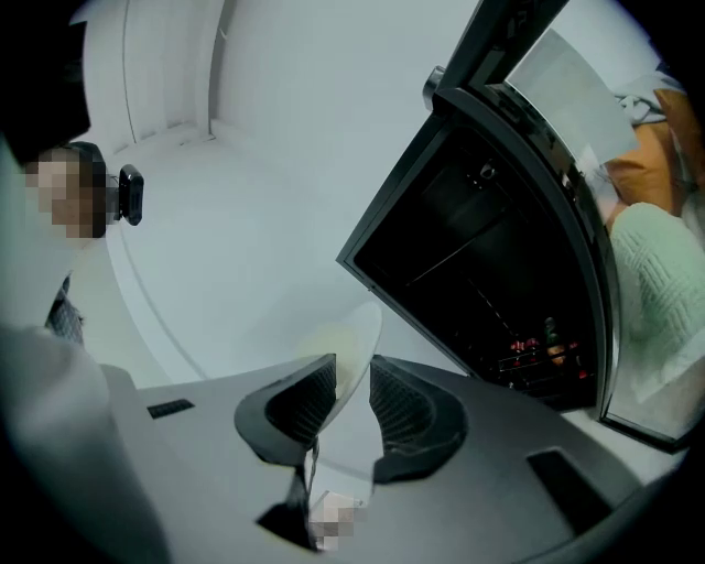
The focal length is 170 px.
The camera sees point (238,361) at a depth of 45 cm.
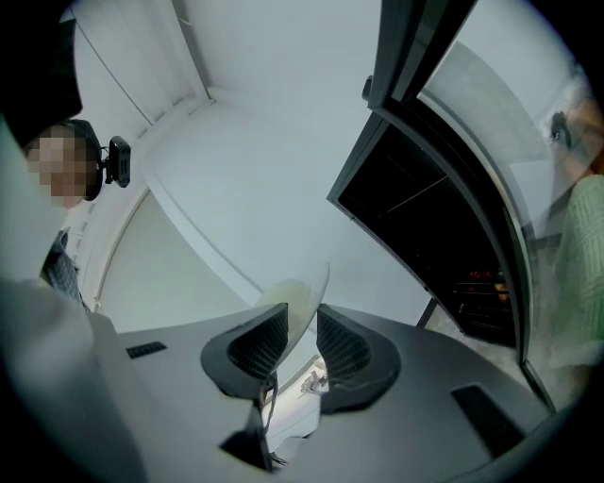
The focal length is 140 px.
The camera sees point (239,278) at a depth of 70 cm.
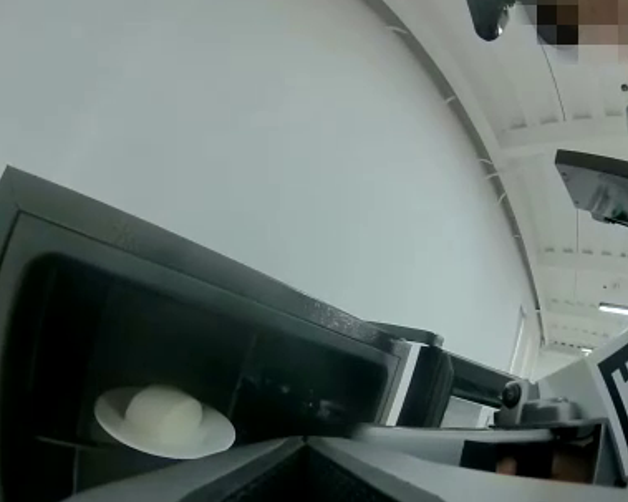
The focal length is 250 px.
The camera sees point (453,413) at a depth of 23 cm.
